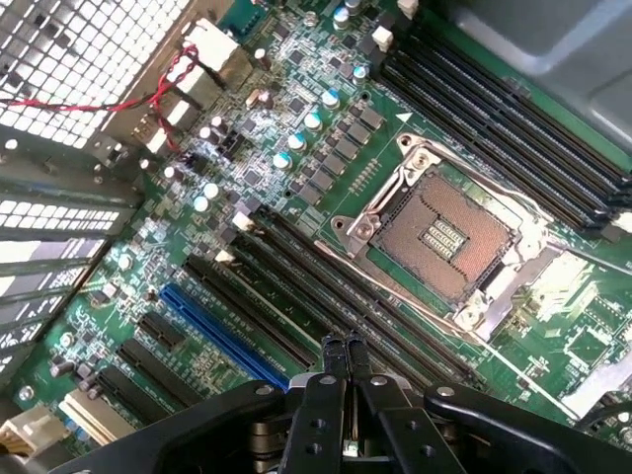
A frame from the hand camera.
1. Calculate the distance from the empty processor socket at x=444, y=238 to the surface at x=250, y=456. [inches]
Straight line: 5.7 in.
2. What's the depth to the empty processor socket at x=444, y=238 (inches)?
It's roughly 8.0 in from the lens.
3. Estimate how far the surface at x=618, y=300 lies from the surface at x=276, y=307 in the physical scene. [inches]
Close to 6.9 in.
